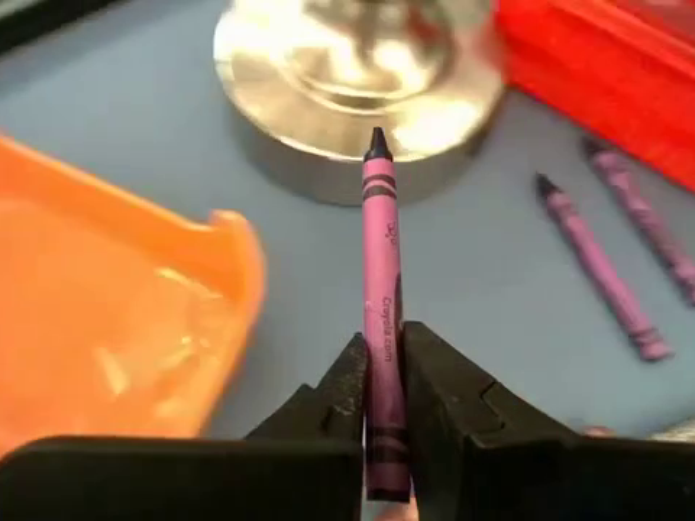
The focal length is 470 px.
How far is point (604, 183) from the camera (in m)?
0.22
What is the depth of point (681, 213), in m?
0.21
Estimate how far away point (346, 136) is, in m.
0.18
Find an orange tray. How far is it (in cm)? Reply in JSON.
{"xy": [57, 304], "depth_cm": 18.5}
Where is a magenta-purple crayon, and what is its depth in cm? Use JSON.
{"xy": [388, 439], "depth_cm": 8.3}
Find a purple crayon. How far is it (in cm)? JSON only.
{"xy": [649, 342], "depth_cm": 18.8}
